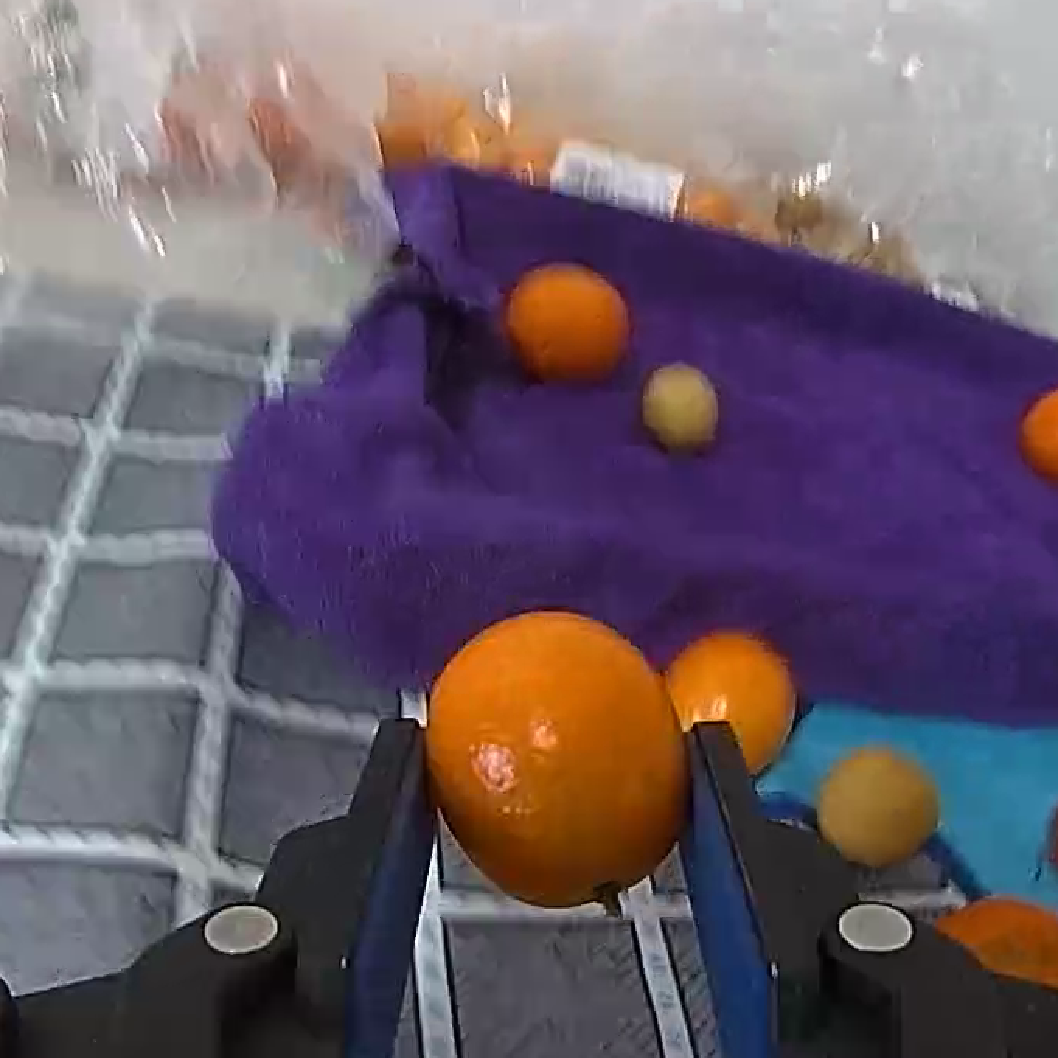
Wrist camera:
Measured horizontally, which is nearer the left border of the photo: the yellowish fruit at x=875, y=797 or the orange fruit at x=555, y=762?
The orange fruit.
If the goal is to get the yellowish fruit at x=875, y=797 nearer the photo's vertical midline, should I tap its left or right side?
Right.
Using a heat-style depth colormap where near is light and far is dark, would the yellowish fruit at x=875, y=797 or the orange fruit at x=555, y=762 be the darker patch? Answer the orange fruit at x=555, y=762 or the yellowish fruit at x=875, y=797.
The yellowish fruit.
Suppose the left side of the image were blacked out. Would the part of the purple towel at x=866, y=516 be hidden?
No.
If the purple towel at x=866, y=516 swapped spots with whatever lies at the centre of the frame, would the centre item head right or left?
Right.
